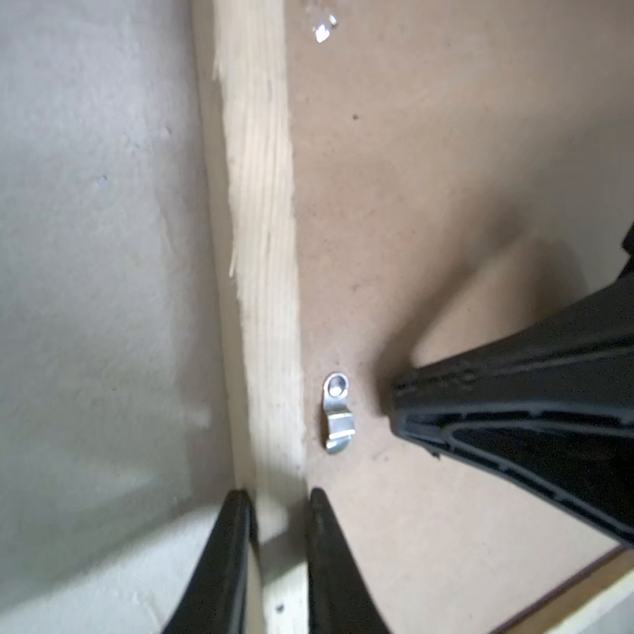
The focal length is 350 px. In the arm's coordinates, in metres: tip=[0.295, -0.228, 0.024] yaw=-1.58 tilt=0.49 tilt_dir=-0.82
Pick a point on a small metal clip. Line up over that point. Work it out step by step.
Small metal clip: at (336, 411)
Going straight down, the gripper lands at: (257, 483)
Error right in the image ≈ 0.025 m
Error up in the image ≈ 0.018 m
Image right, in the arm's axes = (cos(yaw), sin(yaw)) = (cos(-1.58), sin(-1.58)) = (-0.009, -1.000)
Image up, in the arm's axes = (-sin(yaw), cos(yaw)) = (1.000, -0.009)
Move = error right × image right + error up × image up = 0.025 × (-0.009, -1.000) + 0.018 × (1.000, -0.009) = (0.018, -0.025) m
Target = tip + move = (0.295, -0.228) + (0.018, -0.025) = (0.313, -0.253) m
Length of the move = √(0.018² + (-0.025)²) = 0.031 m
Lined up before moving (within 0.02 m)? 0.031 ≥ 0.02, so no
